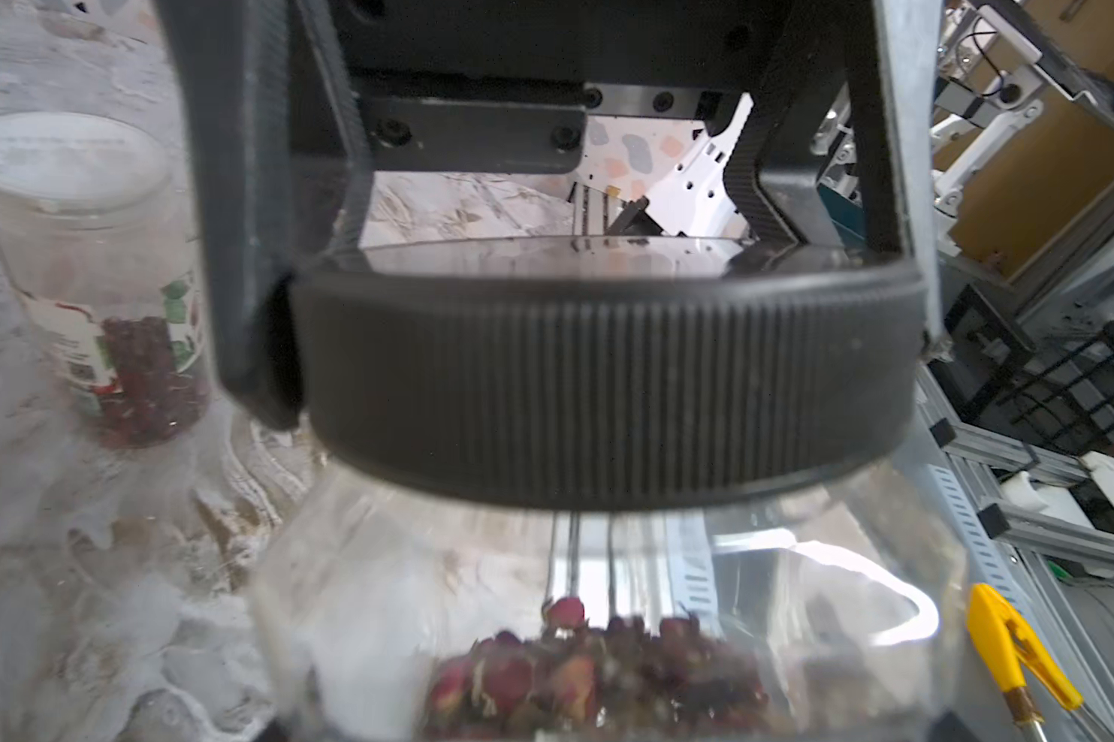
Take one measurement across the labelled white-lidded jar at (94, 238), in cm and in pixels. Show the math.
Physical span ≈ 17.3 cm
Edges: (42, 113), (177, 433)
Span in the image = √((177 - 42)² + (433 - 113)²) = 347 px
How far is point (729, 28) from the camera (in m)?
0.106
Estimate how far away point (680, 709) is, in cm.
6.2
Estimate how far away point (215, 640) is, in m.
0.261
